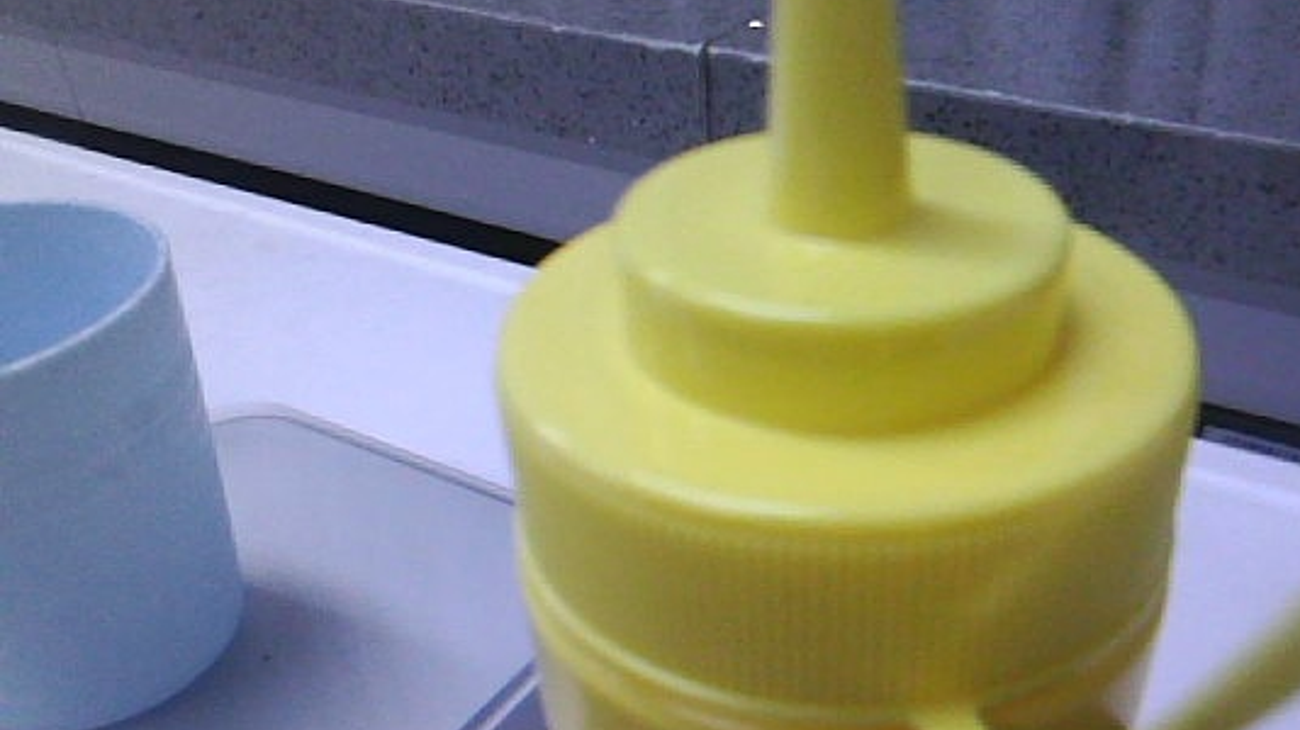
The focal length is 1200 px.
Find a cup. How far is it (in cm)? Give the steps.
Pixel: (122, 587)
Endpoints: (121, 215), (121, 719)
Size in the image = 719 - 215 = 504 px
Actual size ~ 9.6 cm
Depth = focal length * actual size / size in the image = 1200 * 9.6 / 504 = 22.9 cm
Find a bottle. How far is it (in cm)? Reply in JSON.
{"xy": [853, 410], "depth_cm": 8.9}
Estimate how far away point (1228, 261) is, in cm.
33.9
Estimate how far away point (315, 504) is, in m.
0.296
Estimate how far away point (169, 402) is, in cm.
21.3
